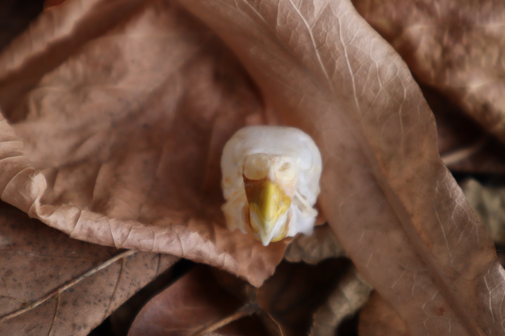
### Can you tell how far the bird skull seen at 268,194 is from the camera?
7.5 centimetres

